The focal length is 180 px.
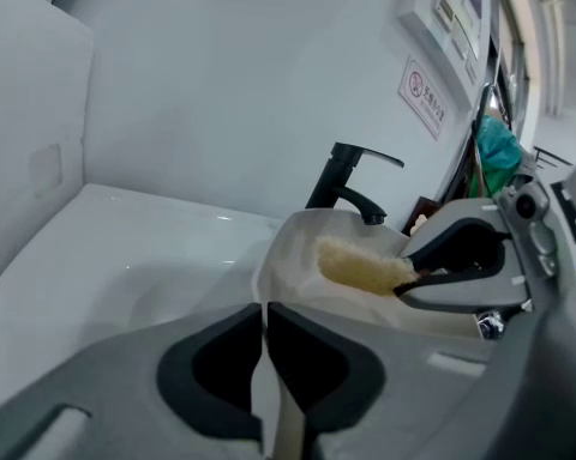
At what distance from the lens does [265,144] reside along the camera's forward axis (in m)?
0.282

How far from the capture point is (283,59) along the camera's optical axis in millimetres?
215

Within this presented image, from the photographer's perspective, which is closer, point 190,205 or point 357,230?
point 190,205

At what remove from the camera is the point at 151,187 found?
23.7 centimetres

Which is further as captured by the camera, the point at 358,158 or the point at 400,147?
the point at 400,147

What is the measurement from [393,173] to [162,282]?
53.9 centimetres

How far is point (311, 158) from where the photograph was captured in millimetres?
330

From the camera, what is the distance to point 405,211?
0.556 m

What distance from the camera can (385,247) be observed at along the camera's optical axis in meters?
0.278

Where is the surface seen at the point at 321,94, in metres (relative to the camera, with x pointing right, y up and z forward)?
(0.064, 0.237, 0.270)

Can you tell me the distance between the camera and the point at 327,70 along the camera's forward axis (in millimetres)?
249

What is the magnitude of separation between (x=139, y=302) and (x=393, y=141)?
0.546 metres

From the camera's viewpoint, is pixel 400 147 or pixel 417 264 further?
pixel 400 147

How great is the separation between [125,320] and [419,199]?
2.491 feet

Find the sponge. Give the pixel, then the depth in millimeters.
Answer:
(359, 267), 136 millimeters

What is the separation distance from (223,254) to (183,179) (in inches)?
5.87

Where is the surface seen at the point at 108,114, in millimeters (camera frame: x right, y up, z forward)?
(-250, 162, 152)

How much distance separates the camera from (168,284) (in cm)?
14.6

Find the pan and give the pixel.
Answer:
(295, 254)
